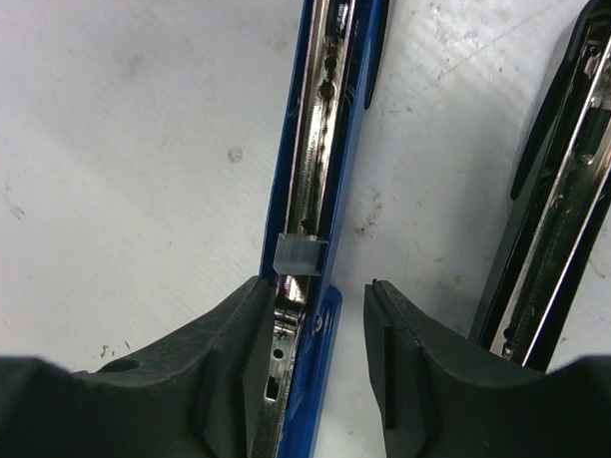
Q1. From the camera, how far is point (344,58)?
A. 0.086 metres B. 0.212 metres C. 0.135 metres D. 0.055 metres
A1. C

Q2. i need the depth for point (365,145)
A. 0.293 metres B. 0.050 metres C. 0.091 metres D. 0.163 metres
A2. D

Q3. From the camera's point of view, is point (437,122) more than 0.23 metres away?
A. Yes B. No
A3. B

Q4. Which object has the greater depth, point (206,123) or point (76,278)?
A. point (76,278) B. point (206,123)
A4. A

